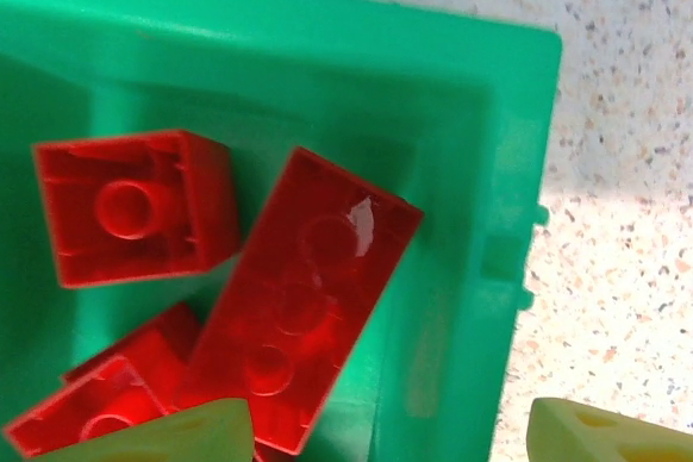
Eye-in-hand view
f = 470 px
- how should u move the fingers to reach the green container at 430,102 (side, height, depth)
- 1 cm to the right / 6 cm up / 2 cm forward
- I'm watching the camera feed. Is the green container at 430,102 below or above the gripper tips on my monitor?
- above
